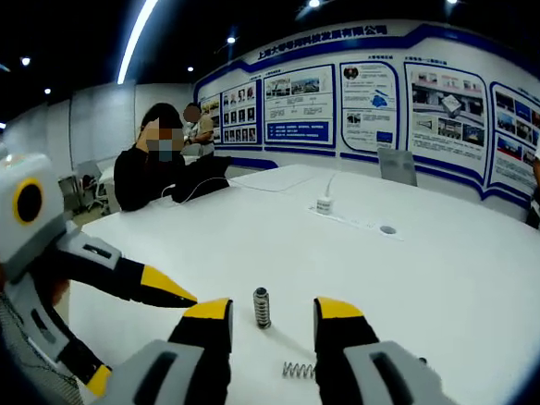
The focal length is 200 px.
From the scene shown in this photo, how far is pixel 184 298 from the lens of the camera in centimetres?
12.1

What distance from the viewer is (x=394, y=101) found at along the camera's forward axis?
150.5 cm

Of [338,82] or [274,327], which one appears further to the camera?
[338,82]

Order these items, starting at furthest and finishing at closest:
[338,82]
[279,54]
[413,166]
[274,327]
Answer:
1. [279,54]
2. [338,82]
3. [413,166]
4. [274,327]

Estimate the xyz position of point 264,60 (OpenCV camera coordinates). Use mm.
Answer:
(-92, -2216, 2443)

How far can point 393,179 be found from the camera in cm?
115.2

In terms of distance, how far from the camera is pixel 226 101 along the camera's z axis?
331.7 cm

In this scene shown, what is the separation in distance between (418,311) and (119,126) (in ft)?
15.693

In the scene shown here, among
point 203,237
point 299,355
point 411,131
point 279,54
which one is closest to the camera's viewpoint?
point 299,355

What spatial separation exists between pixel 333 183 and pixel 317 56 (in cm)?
211.4

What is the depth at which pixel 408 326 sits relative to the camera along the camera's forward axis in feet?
0.501

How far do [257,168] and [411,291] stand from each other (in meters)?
3.186

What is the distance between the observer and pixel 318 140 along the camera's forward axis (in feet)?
7.632

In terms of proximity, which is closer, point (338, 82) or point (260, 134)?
point (338, 82)

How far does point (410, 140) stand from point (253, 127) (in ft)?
7.665

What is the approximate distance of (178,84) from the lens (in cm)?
379.3

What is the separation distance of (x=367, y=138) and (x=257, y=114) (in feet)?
5.821

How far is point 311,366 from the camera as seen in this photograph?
0.436ft

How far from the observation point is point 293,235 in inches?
15.28

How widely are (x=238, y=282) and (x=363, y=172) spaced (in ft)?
7.068

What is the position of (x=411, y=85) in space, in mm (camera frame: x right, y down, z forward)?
(1408, -1201, 1303)

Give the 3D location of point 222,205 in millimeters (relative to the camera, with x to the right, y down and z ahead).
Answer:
(-140, 9, 559)

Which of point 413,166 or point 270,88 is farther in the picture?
point 270,88
